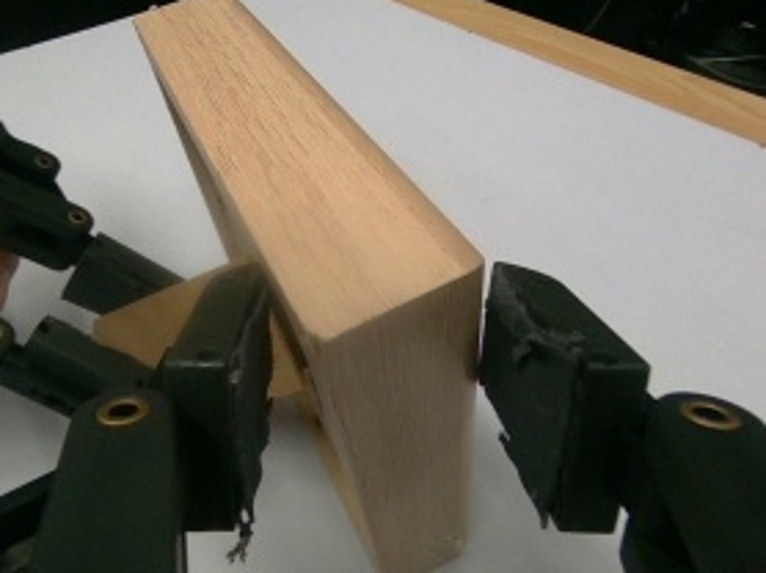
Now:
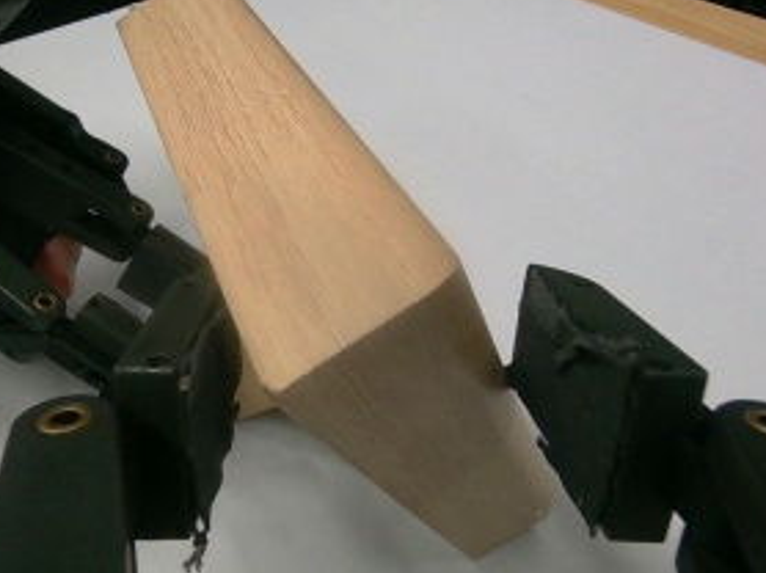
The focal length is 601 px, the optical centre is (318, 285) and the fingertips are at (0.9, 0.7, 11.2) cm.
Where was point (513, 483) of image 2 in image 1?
[450, 502]
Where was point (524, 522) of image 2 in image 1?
[444, 554]
